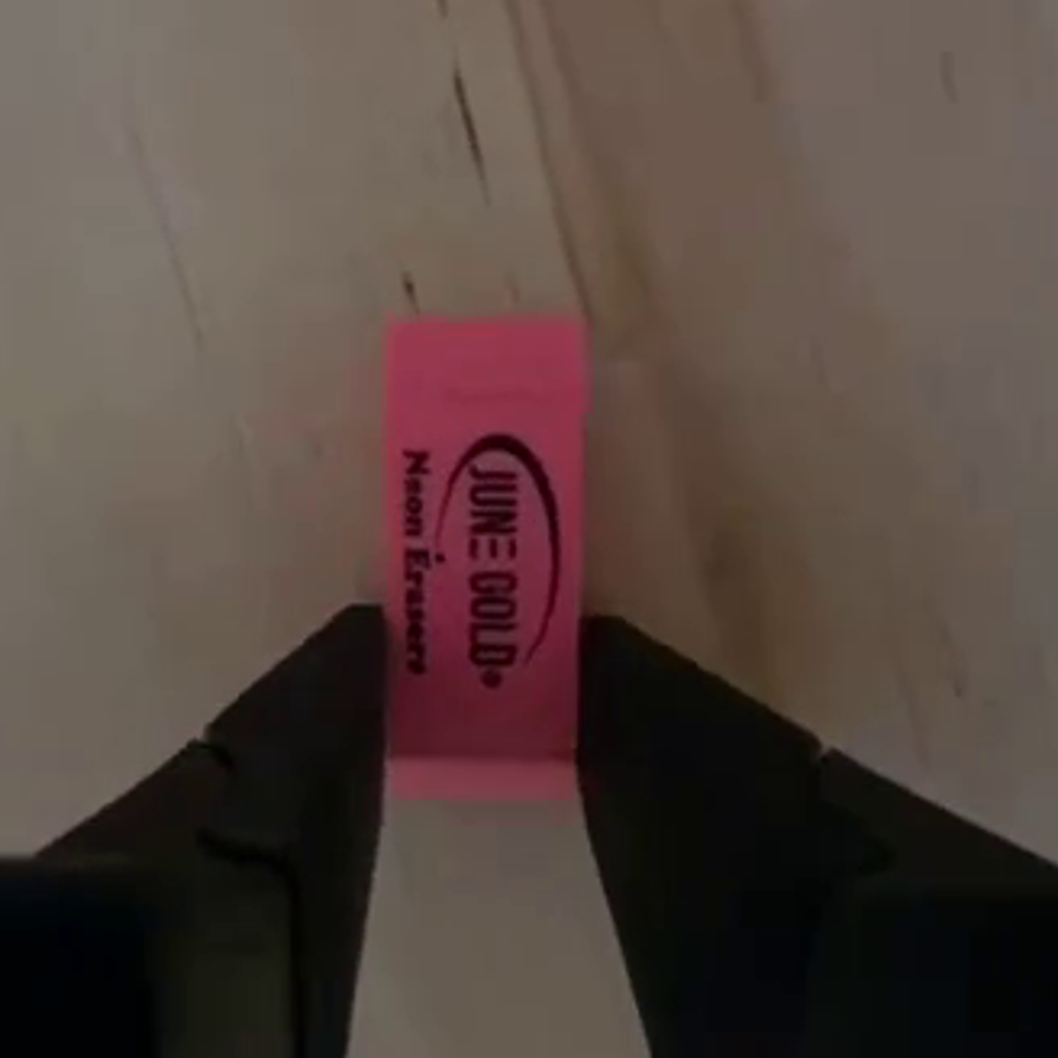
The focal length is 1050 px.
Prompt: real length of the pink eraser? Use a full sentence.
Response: Based on the photo, the length of the pink eraser is estimated at 4.4 cm.

